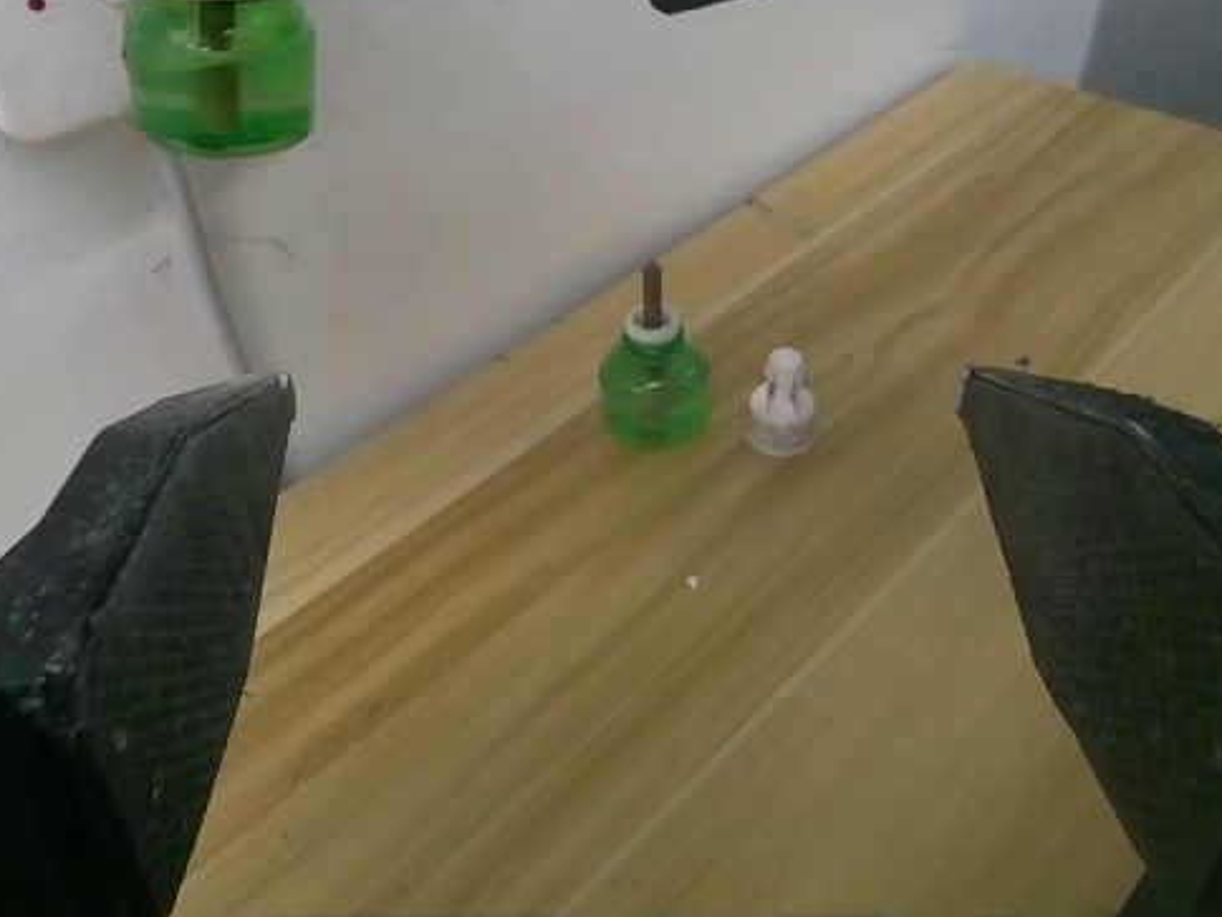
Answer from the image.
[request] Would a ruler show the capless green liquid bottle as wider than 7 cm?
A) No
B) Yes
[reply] A
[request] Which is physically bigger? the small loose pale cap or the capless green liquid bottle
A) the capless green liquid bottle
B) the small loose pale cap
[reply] A
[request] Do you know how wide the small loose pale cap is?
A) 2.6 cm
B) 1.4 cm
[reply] A
